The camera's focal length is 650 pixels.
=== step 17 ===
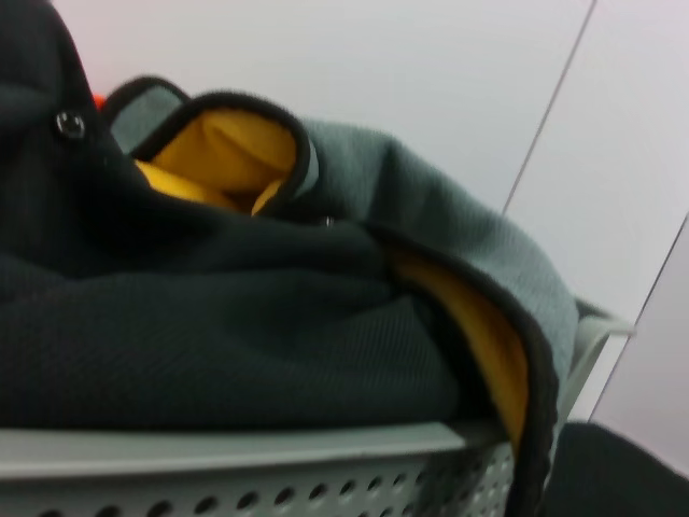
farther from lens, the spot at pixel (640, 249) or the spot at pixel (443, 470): the spot at pixel (640, 249)
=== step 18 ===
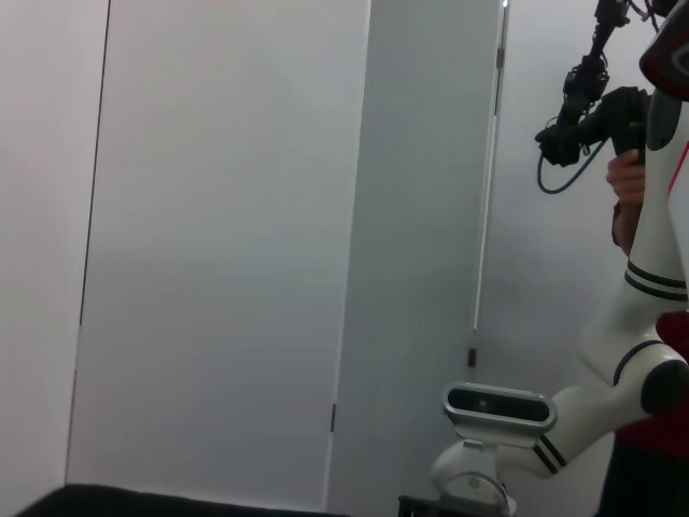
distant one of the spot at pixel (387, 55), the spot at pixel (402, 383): the spot at pixel (387, 55)
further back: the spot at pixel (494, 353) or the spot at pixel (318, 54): the spot at pixel (494, 353)
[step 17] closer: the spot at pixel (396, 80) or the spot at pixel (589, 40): the spot at pixel (396, 80)
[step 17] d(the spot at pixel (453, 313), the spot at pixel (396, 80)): 327 millimeters
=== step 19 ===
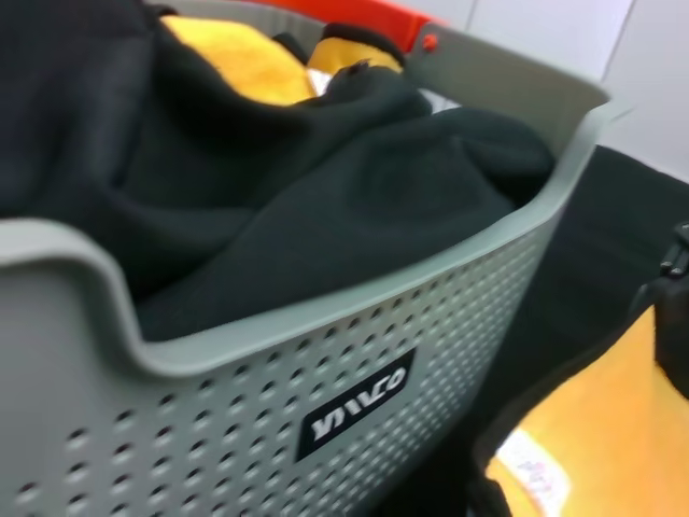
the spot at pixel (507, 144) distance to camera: 244 millimeters
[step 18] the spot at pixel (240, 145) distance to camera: 992 millimeters
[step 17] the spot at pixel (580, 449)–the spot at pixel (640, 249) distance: 243 millimeters
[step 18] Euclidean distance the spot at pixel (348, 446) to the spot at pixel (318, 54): 606 millimeters
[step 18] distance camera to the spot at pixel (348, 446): 1016 millimeters
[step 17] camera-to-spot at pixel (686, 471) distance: 782 millimeters
